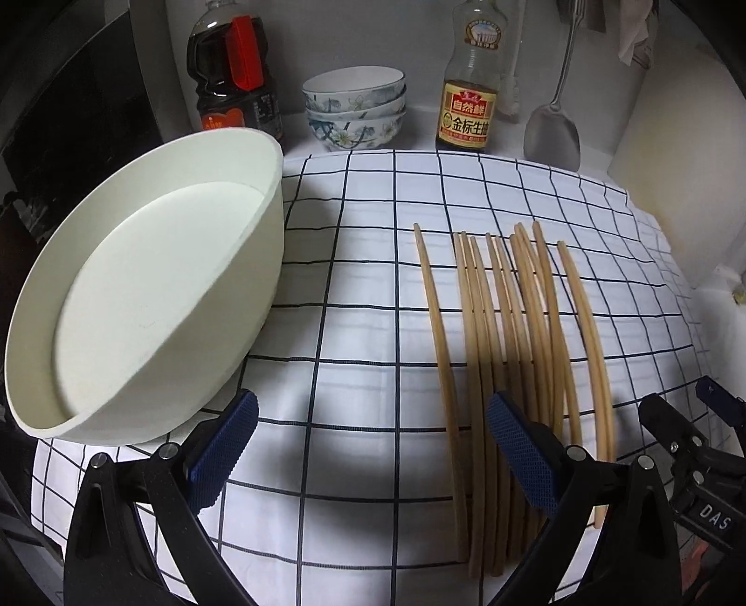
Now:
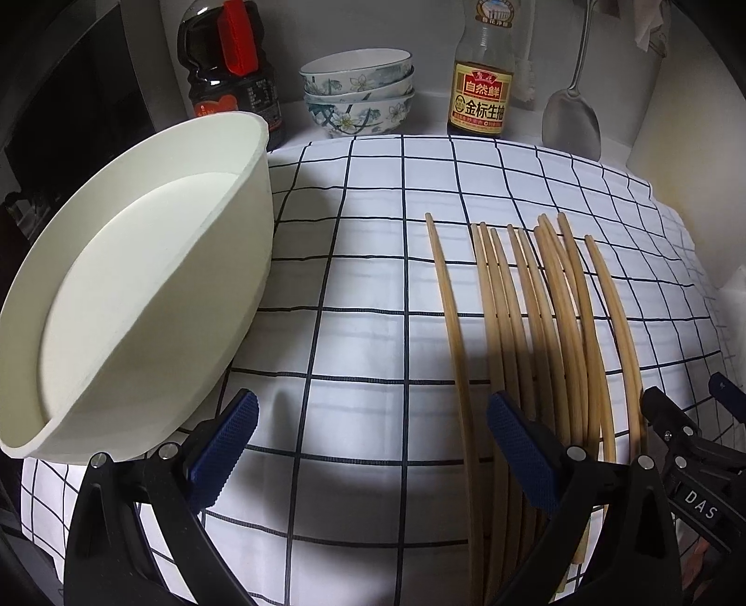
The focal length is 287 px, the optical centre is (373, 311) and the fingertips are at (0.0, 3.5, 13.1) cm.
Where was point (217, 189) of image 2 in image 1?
[229, 199]
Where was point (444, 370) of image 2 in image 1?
[429, 355]
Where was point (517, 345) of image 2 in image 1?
[490, 335]
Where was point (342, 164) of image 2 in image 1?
[340, 178]
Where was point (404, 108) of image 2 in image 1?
[396, 125]
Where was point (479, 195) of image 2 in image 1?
[462, 206]
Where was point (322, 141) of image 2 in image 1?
[321, 155]
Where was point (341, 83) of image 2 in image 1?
[340, 102]
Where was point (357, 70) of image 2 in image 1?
[355, 91]
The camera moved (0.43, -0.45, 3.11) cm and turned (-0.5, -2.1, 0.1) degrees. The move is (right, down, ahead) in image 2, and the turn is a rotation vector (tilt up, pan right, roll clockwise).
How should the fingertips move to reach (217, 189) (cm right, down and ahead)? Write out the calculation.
Same point in image 1: (229, 199)
Lens distortion: too large to triangulate
Estimated depth ≈ 19.4 cm
Right of the camera ≈ -12.8 cm
Down from the camera ≈ -10.0 cm
Offset = (right, down, depth) - fingertips = (-12.8, -10.0, 19.4) - (0.0, 3.5, 13.1) = (-12.8, -13.5, 6.3) cm
If I closed now, would that point be between the fingertips? no
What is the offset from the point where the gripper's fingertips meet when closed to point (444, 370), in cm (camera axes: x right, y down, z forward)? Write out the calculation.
Same point in image 1: (429, 355)
Lens distortion: too large to triangulate
Estimated depth ≈ 13.6 cm
Right of the camera ≈ 3.5 cm
Down from the camera ≈ 2.9 cm
Offset = (right, down, depth) - fingertips = (3.5, 2.9, 13.6) - (0.0, 3.5, 13.1) = (3.5, -0.6, 0.5) cm
If I closed now, would that point be between the fingertips? maybe
